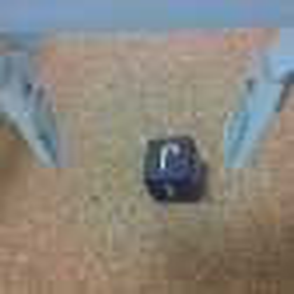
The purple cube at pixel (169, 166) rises 3.2 cm from the table.
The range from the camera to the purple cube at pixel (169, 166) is 25.6 cm.
